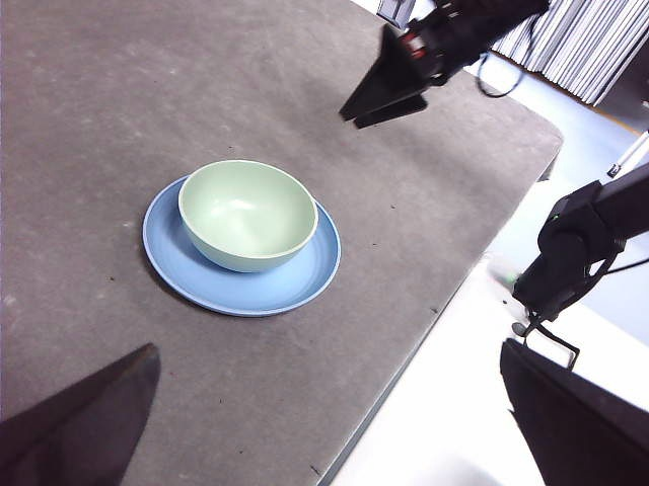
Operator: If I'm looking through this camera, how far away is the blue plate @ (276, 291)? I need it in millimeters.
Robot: 462 mm
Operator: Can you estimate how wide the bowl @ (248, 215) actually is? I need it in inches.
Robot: 5.3 in
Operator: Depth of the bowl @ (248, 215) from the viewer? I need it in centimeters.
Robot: 51.2 cm
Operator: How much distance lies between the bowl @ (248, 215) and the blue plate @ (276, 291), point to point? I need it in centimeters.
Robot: 10.1 cm
